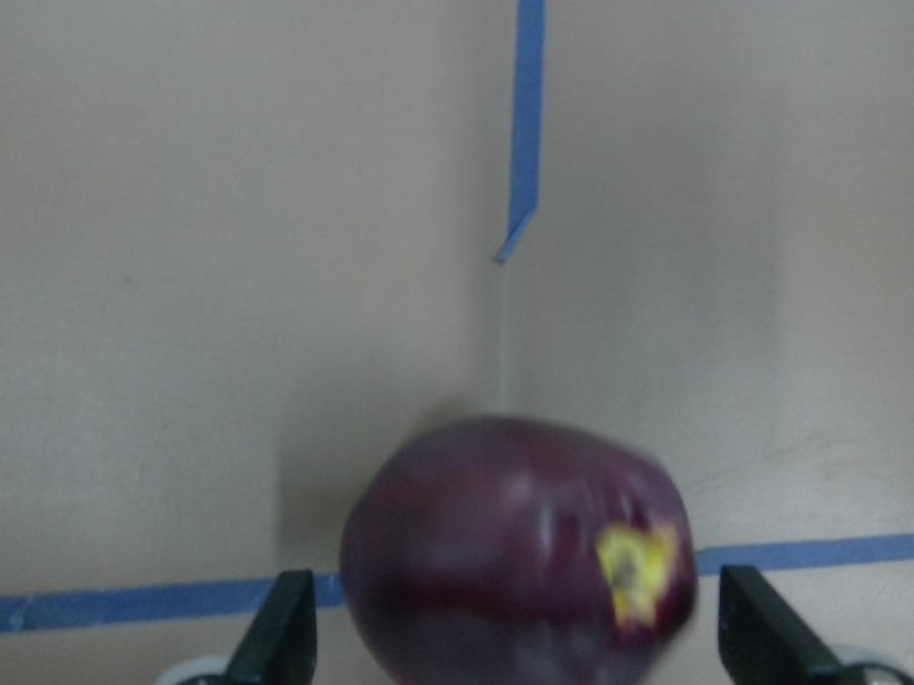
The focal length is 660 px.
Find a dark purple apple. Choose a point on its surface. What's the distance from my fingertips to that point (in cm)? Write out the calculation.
Where the fingertips would meet: pixel (512, 582), depth ≈ 16.0 cm
Dark purple apple: pixel (516, 552), depth ≈ 15.3 cm
Ahead = object depth - fingertip depth = 15.3 - 16.0 = -0.7 cm
Right of the fingertips ≈ 0.0 cm
Down from the fingertips ≈ -0.9 cm
Straight-line distance = √(ahead² + right² + down²) = √((-0.7)² + 0.0² + (-0.9)²) = 1.1 cm
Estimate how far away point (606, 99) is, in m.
0.221
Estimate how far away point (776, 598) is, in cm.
12.7
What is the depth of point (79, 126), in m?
0.180
